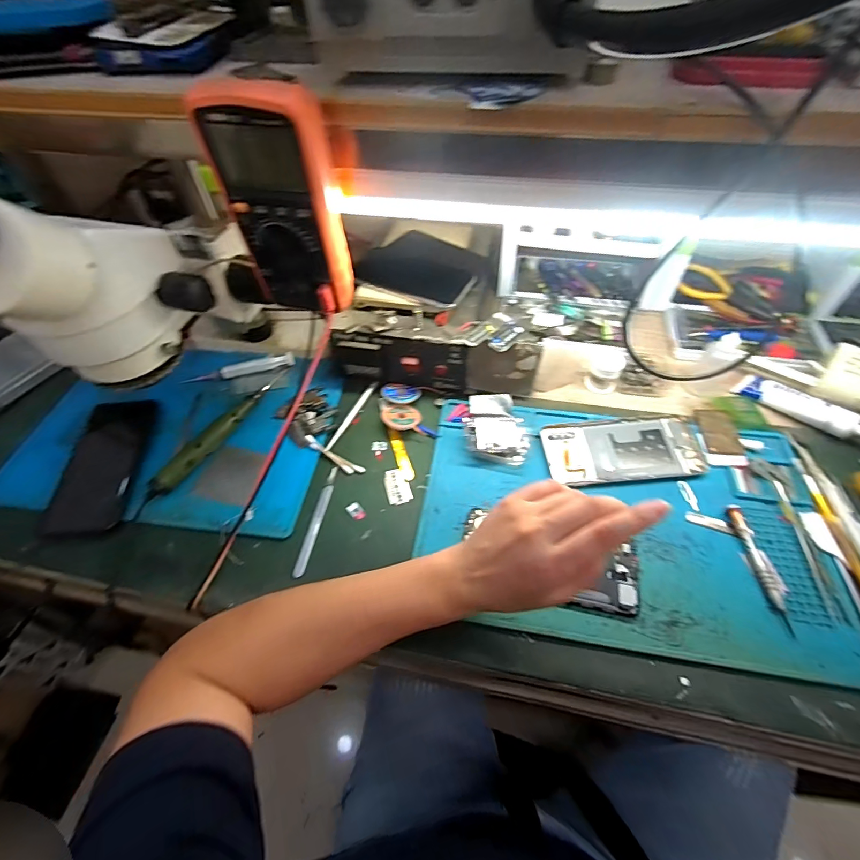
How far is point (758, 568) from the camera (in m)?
0.377
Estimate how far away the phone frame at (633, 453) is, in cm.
46.0
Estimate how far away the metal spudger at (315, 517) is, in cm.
43.0
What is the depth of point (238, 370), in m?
0.534
